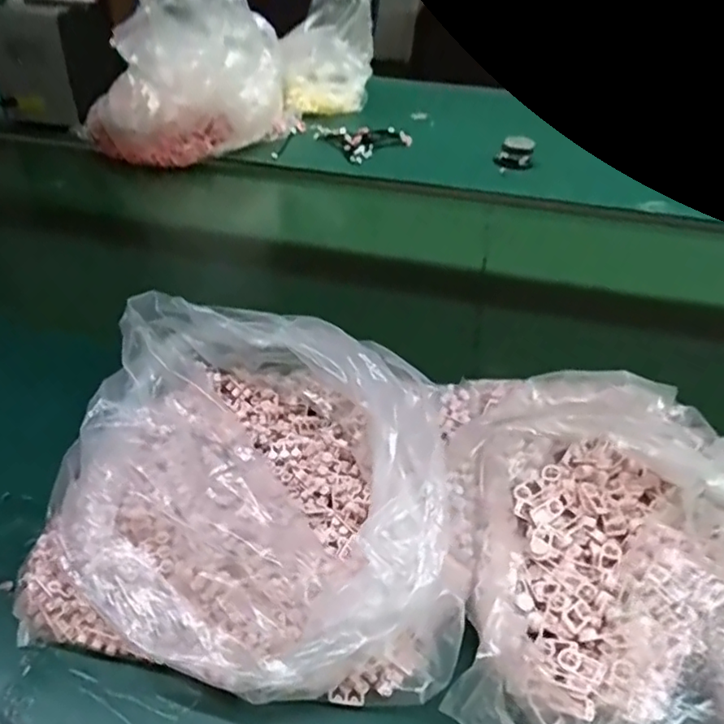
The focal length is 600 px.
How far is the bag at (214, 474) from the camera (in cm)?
37.4
